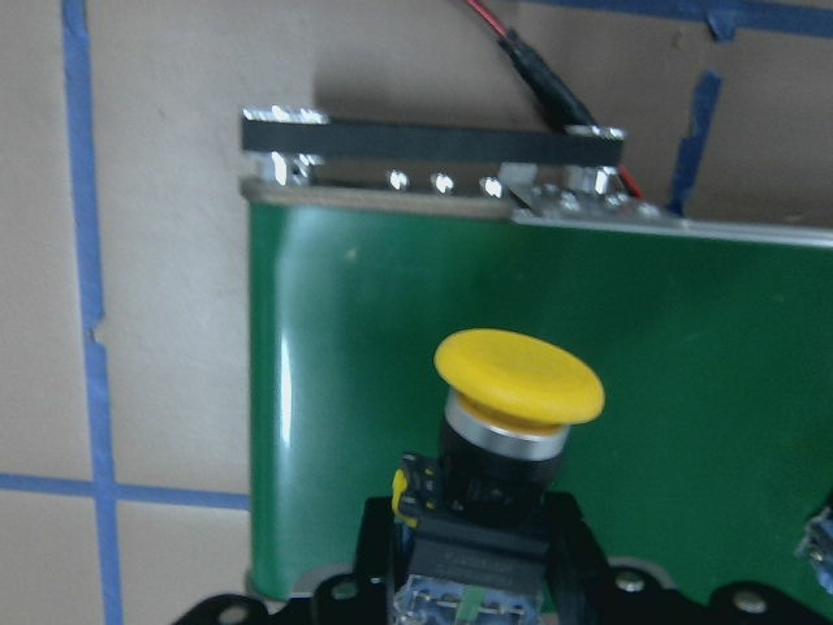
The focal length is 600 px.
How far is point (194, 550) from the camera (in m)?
0.309
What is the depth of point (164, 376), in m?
0.276
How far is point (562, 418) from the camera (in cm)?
14.0
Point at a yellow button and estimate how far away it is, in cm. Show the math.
Position in the image: (525, 384)
Endpoints: (436, 355), (601, 410)
Span in pixels = √((601 − 436)² + (410 − 355)²) = 174 px
Actual span ≈ 4.2 cm
Depth = focal length × actual span / span in pixels = 600 × 4.2 / 174 = 14.5 cm
